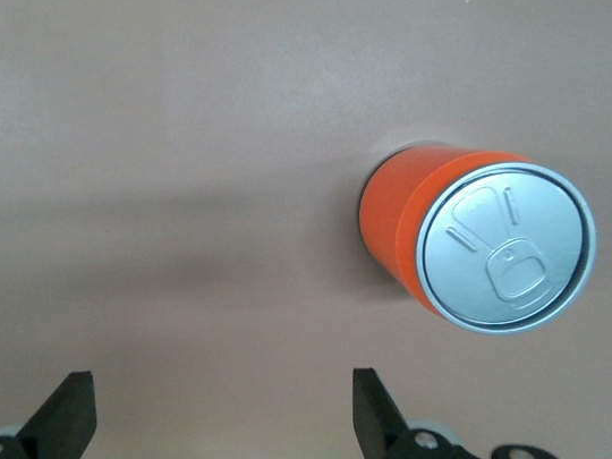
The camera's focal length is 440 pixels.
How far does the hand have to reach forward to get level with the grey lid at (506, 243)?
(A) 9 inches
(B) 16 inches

(A) 9 inches

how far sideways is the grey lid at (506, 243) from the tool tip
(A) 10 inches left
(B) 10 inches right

(B) 10 inches right

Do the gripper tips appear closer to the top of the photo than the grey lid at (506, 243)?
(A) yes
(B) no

(B) no

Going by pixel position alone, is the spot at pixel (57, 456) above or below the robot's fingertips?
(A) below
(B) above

(A) below

